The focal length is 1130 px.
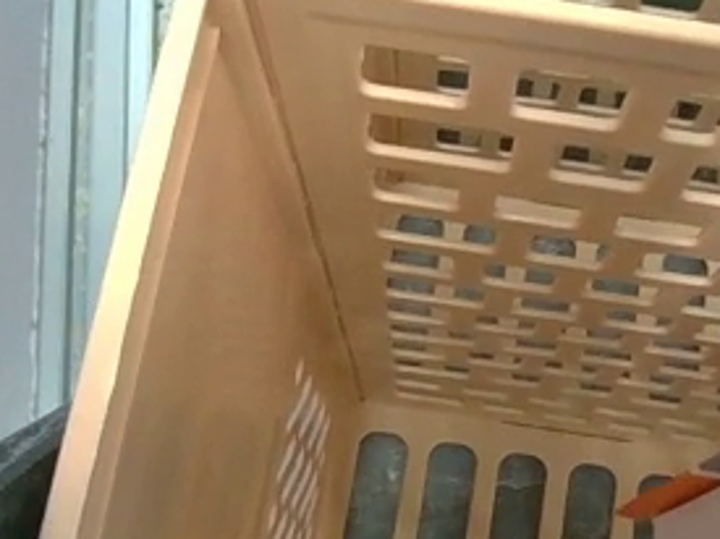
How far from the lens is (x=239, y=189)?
0.154m

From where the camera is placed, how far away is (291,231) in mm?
191

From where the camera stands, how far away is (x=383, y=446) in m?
0.337

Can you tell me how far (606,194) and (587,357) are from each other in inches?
3.32

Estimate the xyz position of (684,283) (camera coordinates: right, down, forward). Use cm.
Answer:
(5.5, 0.2, 18.8)

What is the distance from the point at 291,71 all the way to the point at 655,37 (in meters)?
0.047

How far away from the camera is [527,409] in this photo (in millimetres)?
308

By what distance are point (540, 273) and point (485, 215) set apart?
1.36 inches

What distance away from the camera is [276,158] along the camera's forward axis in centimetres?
16.7

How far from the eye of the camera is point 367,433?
336 mm

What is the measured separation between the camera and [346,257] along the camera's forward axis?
0.713 feet

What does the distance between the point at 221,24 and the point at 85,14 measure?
1.139ft

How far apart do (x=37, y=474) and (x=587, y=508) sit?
0.782ft

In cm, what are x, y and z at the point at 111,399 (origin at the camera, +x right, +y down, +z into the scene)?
(-2.5, 1.3, 11.6)

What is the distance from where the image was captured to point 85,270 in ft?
1.415

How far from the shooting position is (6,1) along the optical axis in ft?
1.409

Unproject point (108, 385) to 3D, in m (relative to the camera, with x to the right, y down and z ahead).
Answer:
(-0.025, 0.012, 0.117)
